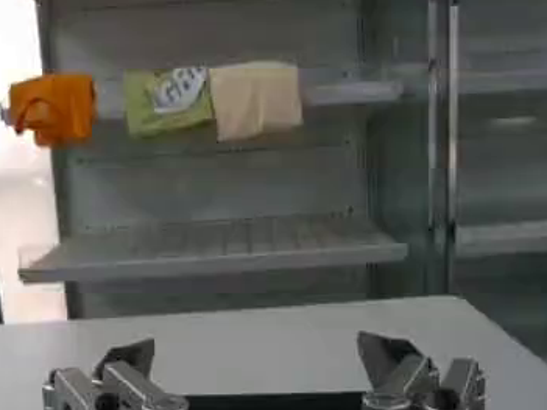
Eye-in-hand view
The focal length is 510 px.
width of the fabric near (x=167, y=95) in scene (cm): 17.8
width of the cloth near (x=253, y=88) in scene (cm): 18.6
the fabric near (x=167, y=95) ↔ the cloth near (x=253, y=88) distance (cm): 18.6
